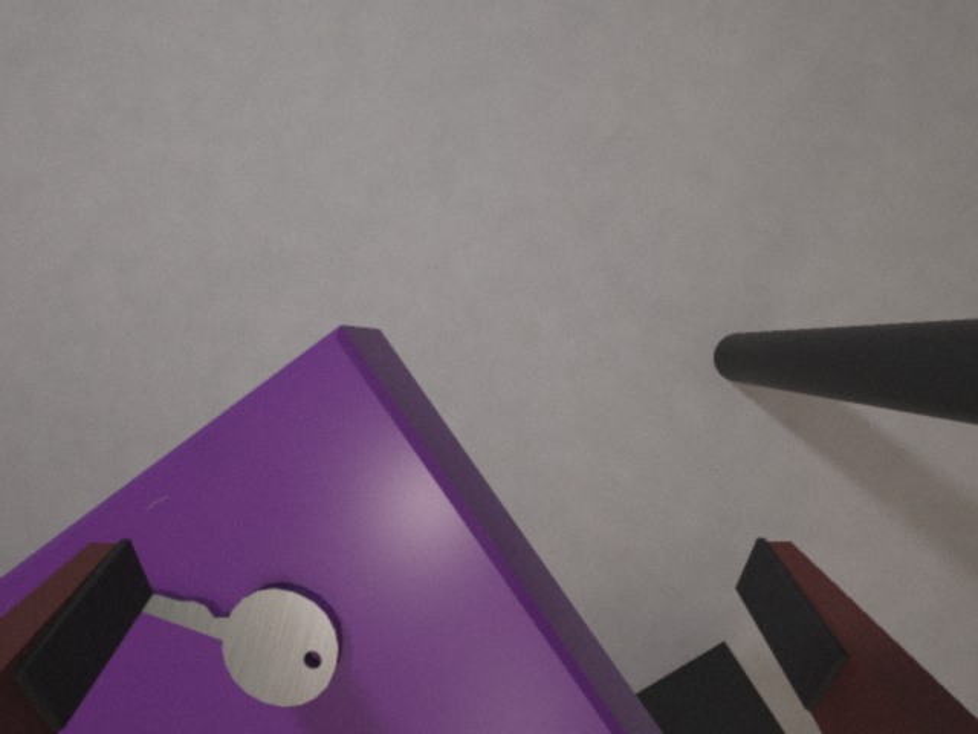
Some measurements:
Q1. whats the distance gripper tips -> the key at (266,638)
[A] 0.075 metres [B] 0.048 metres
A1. [B] 0.048 metres

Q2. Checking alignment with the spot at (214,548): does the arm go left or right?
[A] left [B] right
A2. [A] left

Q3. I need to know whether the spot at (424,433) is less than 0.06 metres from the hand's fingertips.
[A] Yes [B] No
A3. [A] Yes

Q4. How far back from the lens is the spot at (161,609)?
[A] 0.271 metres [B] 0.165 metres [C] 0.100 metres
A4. [C] 0.100 metres

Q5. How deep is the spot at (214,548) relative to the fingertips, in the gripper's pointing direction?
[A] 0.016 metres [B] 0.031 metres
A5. [A] 0.016 metres

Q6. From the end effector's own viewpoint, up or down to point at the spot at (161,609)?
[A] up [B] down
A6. [B] down

